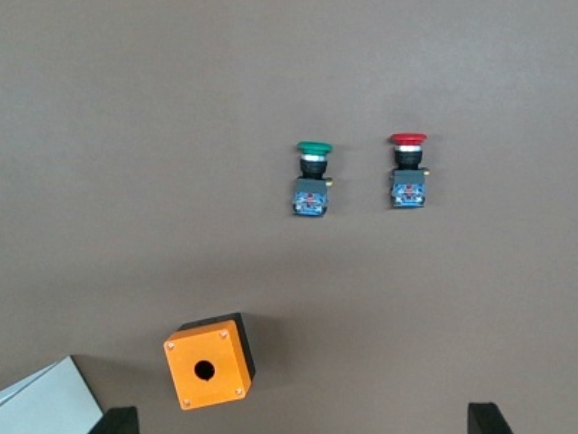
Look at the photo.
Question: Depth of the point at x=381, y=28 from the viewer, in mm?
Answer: 592

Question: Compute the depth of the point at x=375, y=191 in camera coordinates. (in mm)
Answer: 616

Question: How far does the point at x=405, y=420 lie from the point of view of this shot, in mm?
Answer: 647

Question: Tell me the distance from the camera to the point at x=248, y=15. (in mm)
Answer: 608

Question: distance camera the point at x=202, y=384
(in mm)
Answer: 603

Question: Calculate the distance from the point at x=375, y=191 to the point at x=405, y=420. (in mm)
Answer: 273

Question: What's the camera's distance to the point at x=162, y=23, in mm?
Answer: 621

